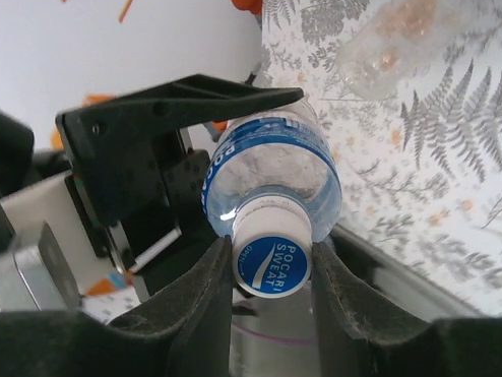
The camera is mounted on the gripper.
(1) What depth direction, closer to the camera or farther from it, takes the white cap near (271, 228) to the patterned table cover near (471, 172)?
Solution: Farther
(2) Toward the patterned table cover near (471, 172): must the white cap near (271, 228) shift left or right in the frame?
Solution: Right
